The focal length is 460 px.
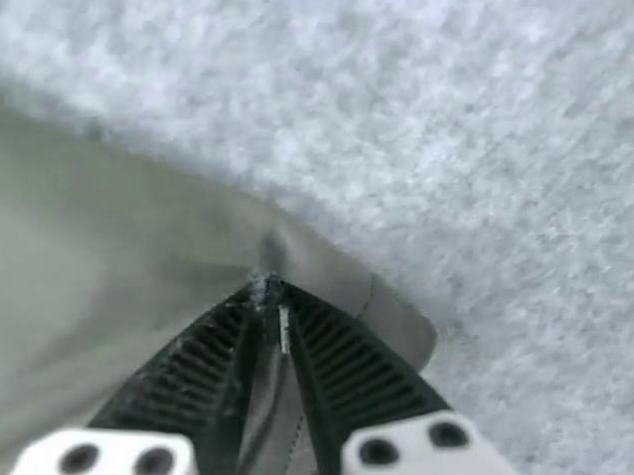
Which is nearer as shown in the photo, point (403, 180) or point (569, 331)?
point (403, 180)

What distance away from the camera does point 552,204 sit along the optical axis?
11.4 centimetres

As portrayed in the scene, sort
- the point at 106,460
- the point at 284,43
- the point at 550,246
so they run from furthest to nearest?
the point at 550,246, the point at 284,43, the point at 106,460

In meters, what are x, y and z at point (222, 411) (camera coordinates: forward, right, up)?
(0.088, -0.018, -0.033)

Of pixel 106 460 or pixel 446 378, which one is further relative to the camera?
pixel 446 378

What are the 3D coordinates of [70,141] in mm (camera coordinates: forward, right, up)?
(99, -54, 21)

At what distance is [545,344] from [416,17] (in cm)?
9.4

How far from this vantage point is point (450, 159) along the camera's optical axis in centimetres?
10.8

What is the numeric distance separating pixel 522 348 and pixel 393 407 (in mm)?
61

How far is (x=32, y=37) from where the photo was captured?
0.304 feet

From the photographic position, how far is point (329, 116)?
0.335 ft

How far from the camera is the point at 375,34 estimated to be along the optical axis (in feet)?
0.318

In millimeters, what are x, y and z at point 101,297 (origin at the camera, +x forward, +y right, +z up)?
(107, -50, -14)

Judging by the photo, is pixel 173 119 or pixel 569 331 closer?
pixel 173 119

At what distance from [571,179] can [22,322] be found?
5.31 inches

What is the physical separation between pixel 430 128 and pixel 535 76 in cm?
2.5

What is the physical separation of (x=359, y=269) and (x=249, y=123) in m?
0.045

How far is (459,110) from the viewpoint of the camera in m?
0.104

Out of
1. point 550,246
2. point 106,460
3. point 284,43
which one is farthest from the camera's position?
point 550,246

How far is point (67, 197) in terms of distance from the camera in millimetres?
99

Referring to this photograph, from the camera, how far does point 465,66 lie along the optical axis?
101 millimetres

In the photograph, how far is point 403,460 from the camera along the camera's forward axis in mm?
73

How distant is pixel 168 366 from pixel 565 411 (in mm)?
118
